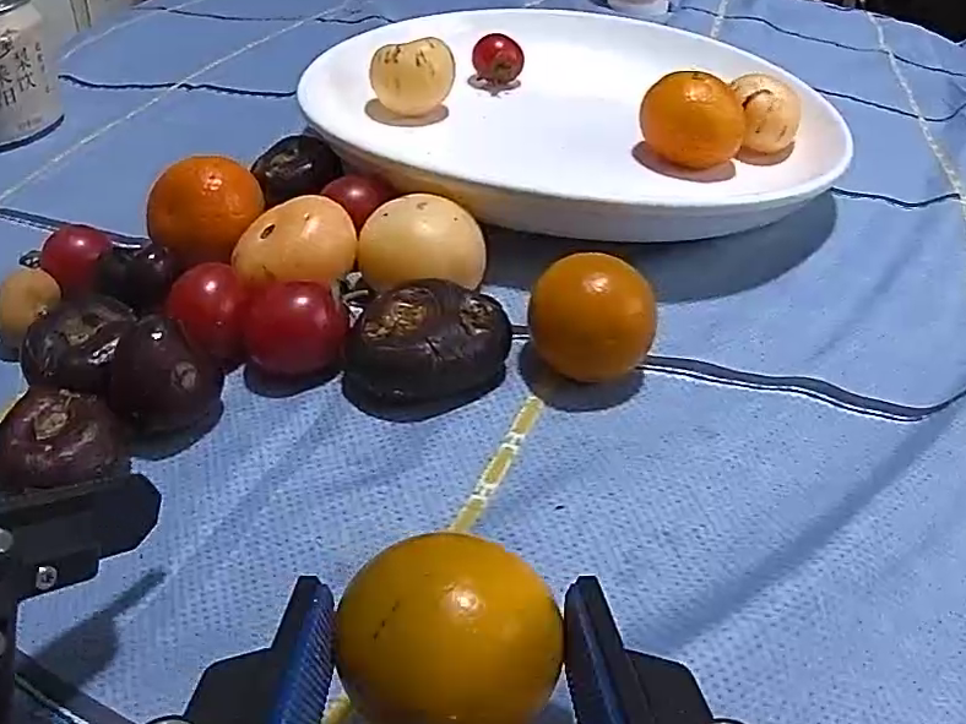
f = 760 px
Going straight from the white plate at (x=538, y=156) to the orange at (x=592, y=310) covers 145mm.
From the look of it, the red tomato at (x=293, y=327) is 213mm from the camera.
To fit around the orange at (x=592, y=310), the fingers should spread 36mm.
Measured in 3D, the distance from the yellow speckled fruit at (x=449, y=631) to the red tomato at (x=293, y=327) is 129mm.
